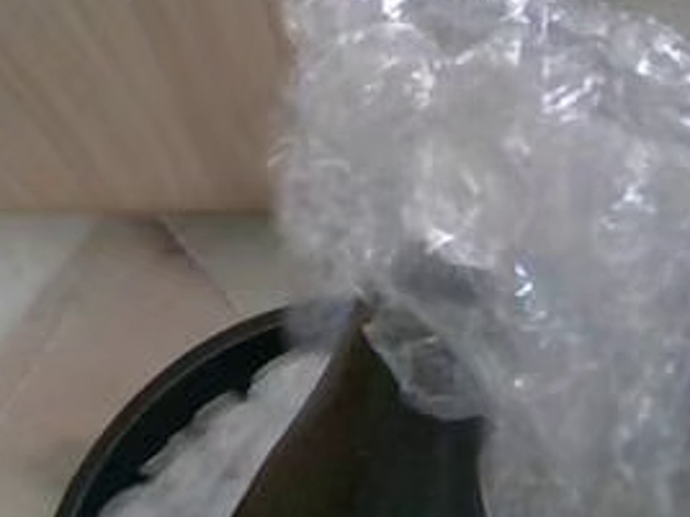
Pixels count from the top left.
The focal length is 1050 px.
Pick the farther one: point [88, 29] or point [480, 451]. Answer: Point [88, 29]
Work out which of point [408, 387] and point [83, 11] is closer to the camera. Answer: Point [408, 387]
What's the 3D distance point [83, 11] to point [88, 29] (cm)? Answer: 1.6 centimeters
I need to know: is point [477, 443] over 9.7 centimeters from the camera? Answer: Nope
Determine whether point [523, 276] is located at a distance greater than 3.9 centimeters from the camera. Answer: Yep
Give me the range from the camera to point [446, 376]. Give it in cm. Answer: 7.2 centimeters
